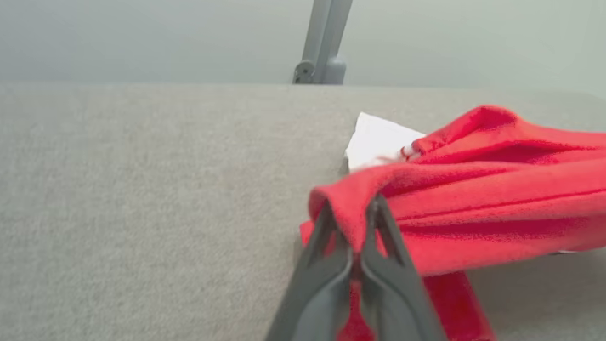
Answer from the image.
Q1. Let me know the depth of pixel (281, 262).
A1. Roughly 26 centimeters from the viewpoint.

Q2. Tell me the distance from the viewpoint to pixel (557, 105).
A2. Roughly 51 centimeters.

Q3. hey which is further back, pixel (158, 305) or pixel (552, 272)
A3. My answer is pixel (552, 272).

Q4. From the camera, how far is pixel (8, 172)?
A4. 27 centimeters or so.

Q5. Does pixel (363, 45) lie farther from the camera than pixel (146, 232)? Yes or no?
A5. yes

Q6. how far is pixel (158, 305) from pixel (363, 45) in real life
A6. About 48 centimeters apart.

